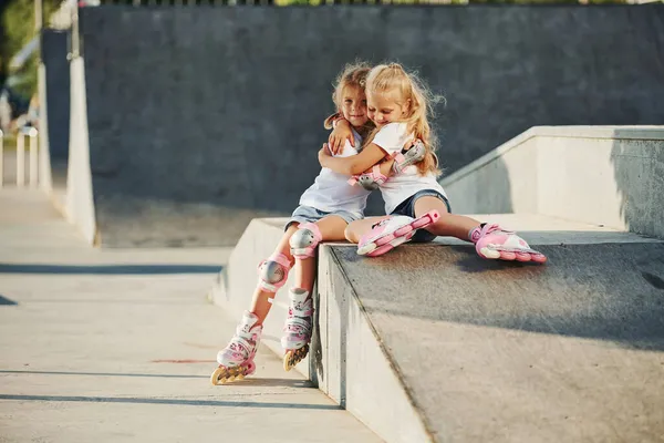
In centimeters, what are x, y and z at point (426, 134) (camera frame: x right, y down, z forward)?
(52, -47, 644)

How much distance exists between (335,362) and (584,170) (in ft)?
8.82

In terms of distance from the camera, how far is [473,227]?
20.1 ft

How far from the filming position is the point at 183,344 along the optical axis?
7.63 m

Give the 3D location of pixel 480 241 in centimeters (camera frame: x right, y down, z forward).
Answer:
(74, 10, 590)

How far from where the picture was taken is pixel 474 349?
5.21 meters

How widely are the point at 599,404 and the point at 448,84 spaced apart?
904 centimetres

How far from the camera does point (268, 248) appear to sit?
767 centimetres

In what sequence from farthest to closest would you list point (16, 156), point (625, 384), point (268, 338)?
point (16, 156) > point (268, 338) > point (625, 384)

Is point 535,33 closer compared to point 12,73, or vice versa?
point 535,33

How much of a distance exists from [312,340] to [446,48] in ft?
25.6

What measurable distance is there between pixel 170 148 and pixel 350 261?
7.57 m

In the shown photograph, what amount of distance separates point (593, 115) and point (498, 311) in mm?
8701

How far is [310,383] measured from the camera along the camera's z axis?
6.37 meters

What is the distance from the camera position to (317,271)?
6328mm

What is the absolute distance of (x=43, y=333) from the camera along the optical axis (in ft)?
26.2

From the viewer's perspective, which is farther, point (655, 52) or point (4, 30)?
point (4, 30)

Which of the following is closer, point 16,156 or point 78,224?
point 78,224

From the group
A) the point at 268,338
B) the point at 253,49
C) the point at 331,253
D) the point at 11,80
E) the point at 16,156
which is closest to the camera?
the point at 331,253

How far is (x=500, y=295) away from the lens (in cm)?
567

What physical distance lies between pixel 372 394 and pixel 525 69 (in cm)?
900

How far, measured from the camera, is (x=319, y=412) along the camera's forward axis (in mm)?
5652

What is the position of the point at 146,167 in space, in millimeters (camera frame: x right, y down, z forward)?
(-2070, -599, 13180)
